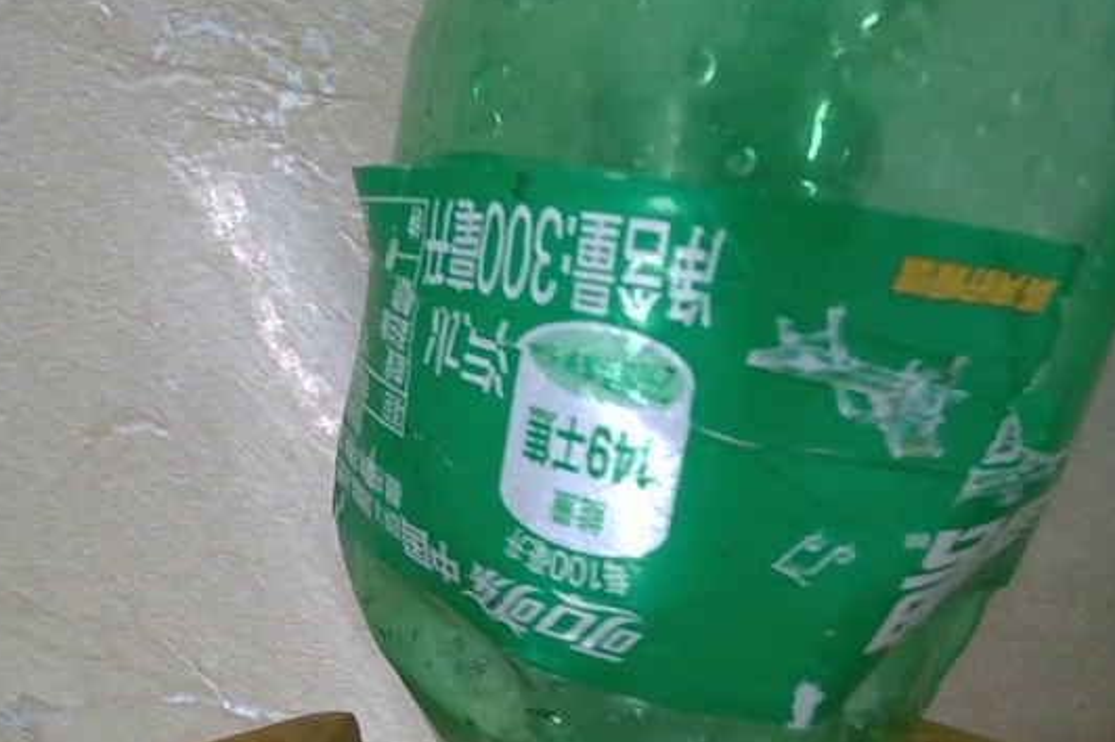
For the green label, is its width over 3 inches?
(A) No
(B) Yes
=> (A)
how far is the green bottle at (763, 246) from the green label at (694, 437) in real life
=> 0.5 inches
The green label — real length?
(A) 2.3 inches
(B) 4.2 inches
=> (A)
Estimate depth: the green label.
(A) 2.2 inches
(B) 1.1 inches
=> (A)
